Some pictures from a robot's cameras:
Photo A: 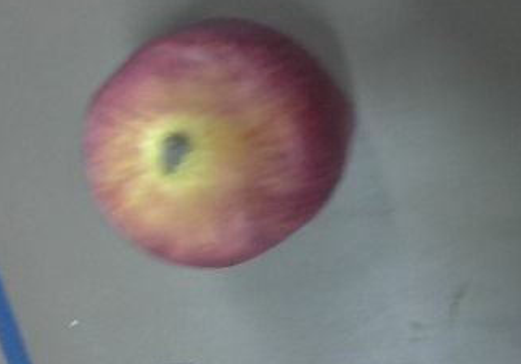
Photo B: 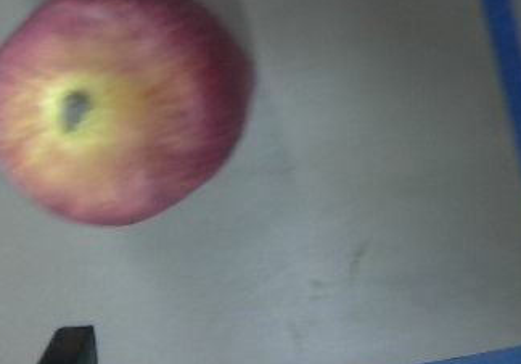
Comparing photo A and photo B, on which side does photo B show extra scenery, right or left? right
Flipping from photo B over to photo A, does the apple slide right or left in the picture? right
